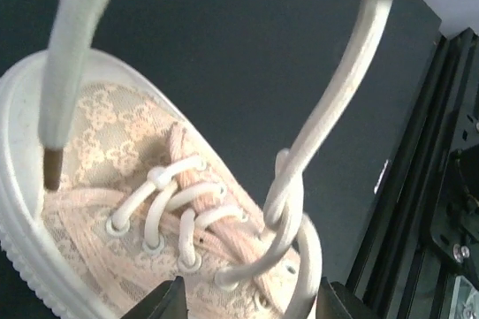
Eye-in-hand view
Prompt: With sorted(objs, key=lambda o: o.x), would the shoe appear before or after a detection at the image's centre column?
Response: before

Prompt: During a right-to-left gripper sweep in the camera's view, is the brown-tipped aglet reached before or after the gripper's present spot?
Response: after

Prompt: If sunlight bounced off a mirror at the brown-tipped aglet and landed on the shoe, which way in the frame would the reflected light travel, right or left?
Response: right

